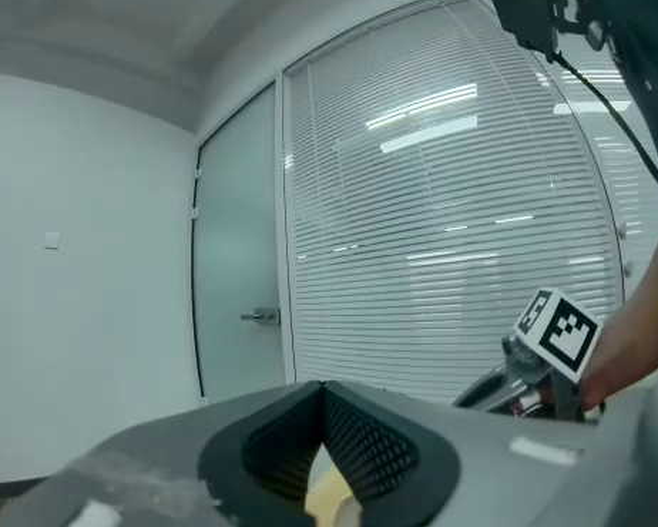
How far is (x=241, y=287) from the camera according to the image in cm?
102.8

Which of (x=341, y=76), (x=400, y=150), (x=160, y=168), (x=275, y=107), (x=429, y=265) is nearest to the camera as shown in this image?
(x=429, y=265)

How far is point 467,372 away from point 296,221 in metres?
0.787

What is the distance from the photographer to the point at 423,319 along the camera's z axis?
1.958 ft

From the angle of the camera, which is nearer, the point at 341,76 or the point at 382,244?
the point at 382,244

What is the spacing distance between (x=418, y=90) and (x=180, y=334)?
1825mm

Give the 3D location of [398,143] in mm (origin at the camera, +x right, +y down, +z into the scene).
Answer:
(240, -411, 671)

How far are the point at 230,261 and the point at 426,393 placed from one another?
3.508 ft

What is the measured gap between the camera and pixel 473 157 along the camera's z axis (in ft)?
1.800

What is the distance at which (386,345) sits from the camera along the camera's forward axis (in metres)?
0.643

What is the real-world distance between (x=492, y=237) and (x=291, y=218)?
2.325ft

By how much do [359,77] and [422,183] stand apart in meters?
0.588

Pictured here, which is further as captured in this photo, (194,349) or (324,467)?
(194,349)

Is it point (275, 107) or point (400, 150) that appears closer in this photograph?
point (400, 150)

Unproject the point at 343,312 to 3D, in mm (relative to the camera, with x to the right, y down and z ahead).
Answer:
(53, 169, 728)

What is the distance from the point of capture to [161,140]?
47.61 inches

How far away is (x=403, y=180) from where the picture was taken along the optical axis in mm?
658

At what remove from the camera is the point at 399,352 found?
621mm

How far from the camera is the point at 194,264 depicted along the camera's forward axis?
1.341m

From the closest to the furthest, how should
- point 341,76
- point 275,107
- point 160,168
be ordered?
point 341,76
point 275,107
point 160,168

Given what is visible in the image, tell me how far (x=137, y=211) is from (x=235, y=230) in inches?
29.36

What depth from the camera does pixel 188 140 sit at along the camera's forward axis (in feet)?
4.566

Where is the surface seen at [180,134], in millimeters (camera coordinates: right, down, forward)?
(-1163, -1042, 1334)
